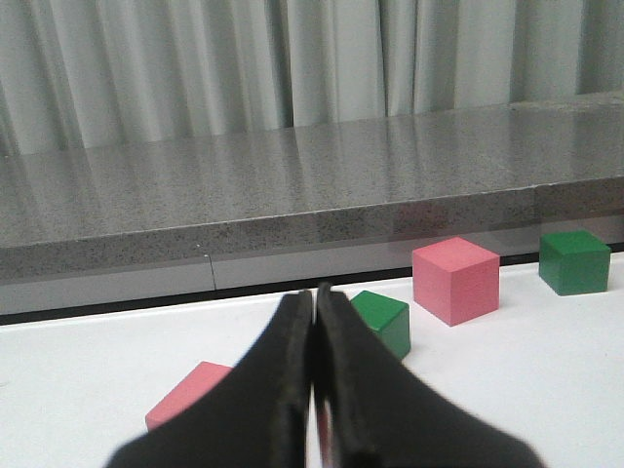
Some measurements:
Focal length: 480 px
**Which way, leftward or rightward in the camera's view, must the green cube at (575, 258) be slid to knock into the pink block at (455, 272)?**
Leftward

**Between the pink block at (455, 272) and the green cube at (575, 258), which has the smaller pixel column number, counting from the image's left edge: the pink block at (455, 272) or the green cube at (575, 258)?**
The pink block

